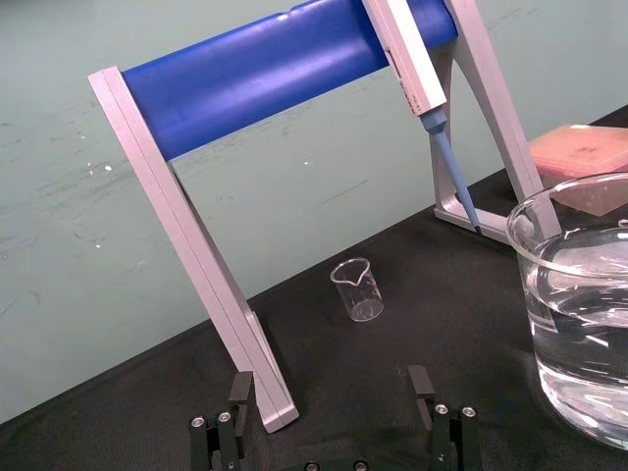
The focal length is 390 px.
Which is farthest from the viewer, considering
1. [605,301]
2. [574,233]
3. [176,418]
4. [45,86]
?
[45,86]

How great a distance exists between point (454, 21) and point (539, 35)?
2.040ft

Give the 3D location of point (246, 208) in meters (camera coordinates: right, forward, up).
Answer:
(-0.128, 0.706, 0.049)

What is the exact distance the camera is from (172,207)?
0.267m

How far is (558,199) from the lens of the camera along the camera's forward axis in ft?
0.719

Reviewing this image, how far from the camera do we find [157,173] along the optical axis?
0.259m

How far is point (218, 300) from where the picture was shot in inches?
11.00

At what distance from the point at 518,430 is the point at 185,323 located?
655mm

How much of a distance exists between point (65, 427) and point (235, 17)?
56.4cm

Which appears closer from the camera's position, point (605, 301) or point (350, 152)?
point (605, 301)

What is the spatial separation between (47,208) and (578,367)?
691 mm

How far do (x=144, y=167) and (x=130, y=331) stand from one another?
23.19 inches

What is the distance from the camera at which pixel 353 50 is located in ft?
0.919

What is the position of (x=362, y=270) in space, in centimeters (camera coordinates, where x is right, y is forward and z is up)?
(3.8, 32.7, -2.9)

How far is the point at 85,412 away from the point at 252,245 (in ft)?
1.322

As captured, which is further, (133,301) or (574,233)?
(133,301)

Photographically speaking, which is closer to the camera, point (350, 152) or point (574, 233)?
point (574, 233)

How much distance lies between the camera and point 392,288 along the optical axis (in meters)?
0.378

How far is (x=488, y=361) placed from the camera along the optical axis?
0.909 feet

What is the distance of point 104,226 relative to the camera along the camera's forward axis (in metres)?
0.640

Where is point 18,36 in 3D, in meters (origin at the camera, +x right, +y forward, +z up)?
(-0.387, 0.499, 0.257)

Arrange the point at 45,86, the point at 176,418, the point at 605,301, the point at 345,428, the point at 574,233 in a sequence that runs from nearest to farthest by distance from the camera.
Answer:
the point at 605,301 < the point at 574,233 < the point at 345,428 < the point at 176,418 < the point at 45,86

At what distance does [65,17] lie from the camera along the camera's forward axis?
0.506m
